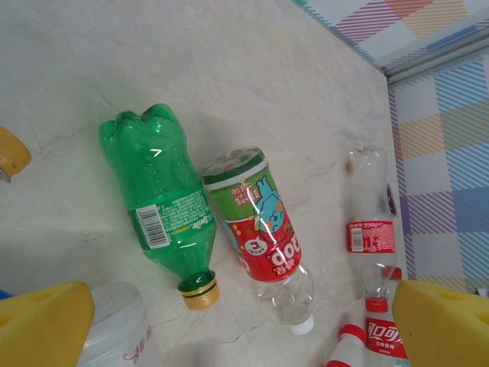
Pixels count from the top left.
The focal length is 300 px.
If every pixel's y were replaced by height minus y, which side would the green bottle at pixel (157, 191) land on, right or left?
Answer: left
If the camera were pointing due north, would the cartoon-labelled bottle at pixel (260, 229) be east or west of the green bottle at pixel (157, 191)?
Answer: east
